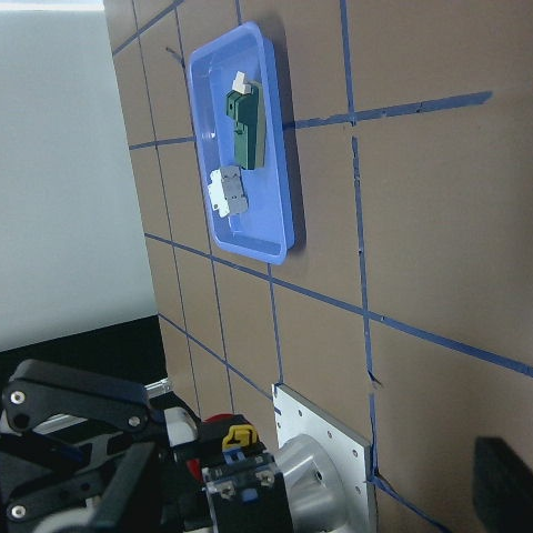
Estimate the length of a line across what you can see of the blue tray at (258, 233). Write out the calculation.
Physical span ≈ 33.2 cm
Edges: (227, 33), (254, 257)
Span in pixels = sqrt((254 - 227)^2 + (257 - 33)^2) = 226 px
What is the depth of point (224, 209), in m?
0.850
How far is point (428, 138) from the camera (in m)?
0.496
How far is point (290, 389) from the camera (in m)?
0.873
